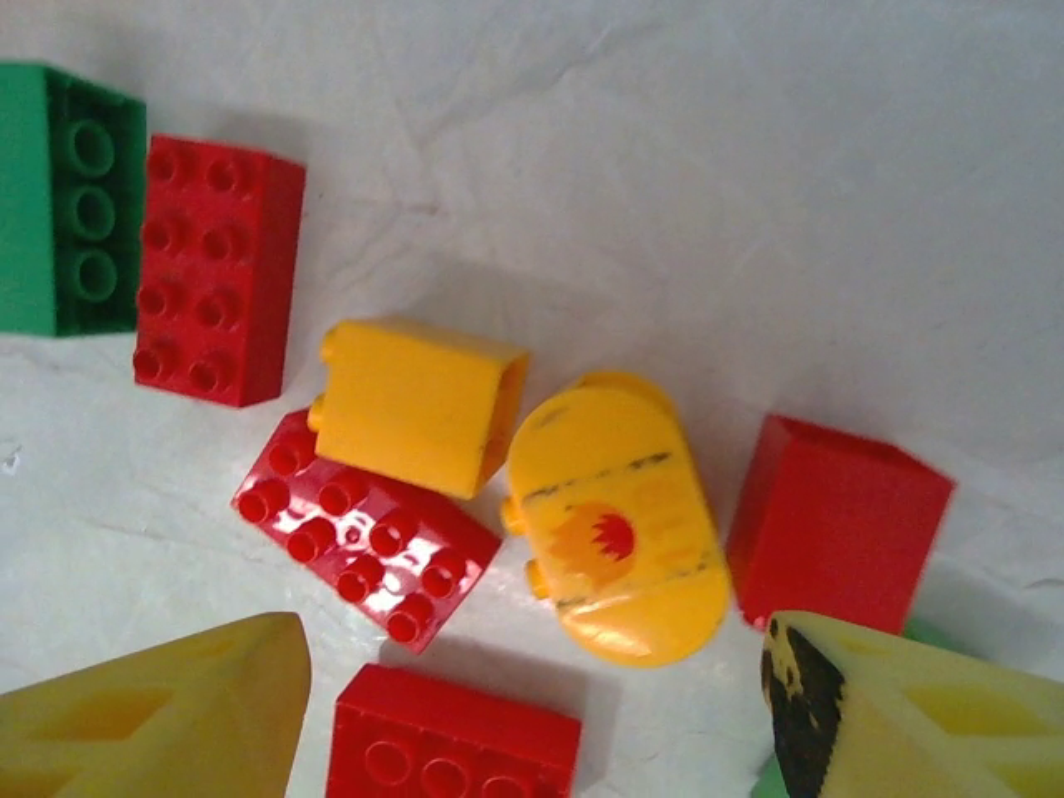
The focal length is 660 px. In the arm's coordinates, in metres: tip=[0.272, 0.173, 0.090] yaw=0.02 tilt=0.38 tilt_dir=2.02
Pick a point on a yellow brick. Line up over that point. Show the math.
Yellow brick: pixel (419, 403)
Spot straight below the gripper: (569, 539)
Offset right in the picture ~ -0.032 m
Offset up in the picture ~ 0.029 m
Picture right, in the arm's axes = (cos(yaw), sin(yaw)) = (cos(0.02), sin(0.02)) = (1.000, 0.020)
Picture up, in the arm's axes = (-sin(yaw), cos(yaw)) = (-0.020, 1.000)
Move = offset right * picture right + offset up * picture up = -0.032 * (1.000, 0.020) + 0.029 * (-0.020, 1.000) = (-0.033, 0.028) m
Target = tip + move = (0.272, 0.173) + (-0.033, 0.028) = (0.239, 0.201) m
Distance to move = sqrt((-0.033)**2 + 0.028**2) = 0.043 m
Lined up to begin with (within 0.02 m)? 0.043 >= 0.02, so no
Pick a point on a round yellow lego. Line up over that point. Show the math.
Round yellow lego: pixel (607, 502)
Spot straight below the gripper: (569, 539)
Offset right in the picture ~ 0.007 m
Offset up in the picture ~ 0.008 m
Picture right, in the arm's axes = (cos(yaw), sin(yaw)) = (cos(0.02), sin(0.02)) = (1.000, 0.020)
Picture up, in the arm's axes = (-sin(yaw), cos(yaw)) = (-0.020, 1.000)
Move = offset right * picture right + offset up * picture up = 0.007 * (1.000, 0.020) + 0.008 * (-0.020, 1.000) = (0.007, 0.008) m
Target = tip + move = (0.272, 0.173) + (0.007, 0.008) = (0.279, 0.181) m
Distance to move = sqrt(0.007**2 + 0.008**2) = 0.011 m
Lined up to begin with (within 0.02 m)? 0.011 < 0.02, so yes
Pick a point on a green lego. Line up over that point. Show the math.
Green lego: pixel (72, 133)
Spot straight below the gripper: (569, 539)
Offset right in the picture ~ -0.121 m
Offset up in the picture ~ 0.093 m
Picture right, in the arm's axes = (cos(yaw), sin(yaw)) = (cos(0.02), sin(0.02)) = (1.000, 0.020)
Picture up, in the arm's axes = (-sin(yaw), cos(yaw)) = (-0.020, 1.000)
Move = offset right * picture right + offset up * picture up = -0.121 * (1.000, 0.020) + 0.093 * (-0.020, 1.000) = (-0.123, 0.091) m
Target = tip + move = (0.272, 0.173) + (-0.123, 0.091) = (0.149, 0.264) m
Distance to move = sqrt((-0.123)**2 + 0.091**2) = 0.153 m
Lined up to begin with (within 0.02 m)? 0.153 >= 0.02, so no
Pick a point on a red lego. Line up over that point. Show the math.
Red lego: pixel (223, 203)
Spot straight below the gripper: (569, 539)
Offset right in the picture ~ -0.085 m
Offset up in the picture ~ 0.076 m
Picture right, in the arm's axes = (cos(yaw), sin(yaw)) = (cos(0.02), sin(0.02)) = (1.000, 0.020)
Picture up, in the arm's axes = (-sin(yaw), cos(yaw)) = (-0.020, 1.000)
Move = offset right * picture right + offset up * picture up = -0.085 * (1.000, 0.020) + 0.076 * (-0.020, 1.000) = (-0.087, 0.074) m
Target = tip + move = (0.272, 0.173) + (-0.087, 0.074) = (0.185, 0.247) m
Distance to move = sqrt((-0.087)**2 + 0.074**2) = 0.114 m
Lined up to begin with (within 0.02 m)? 0.114 >= 0.02, so no
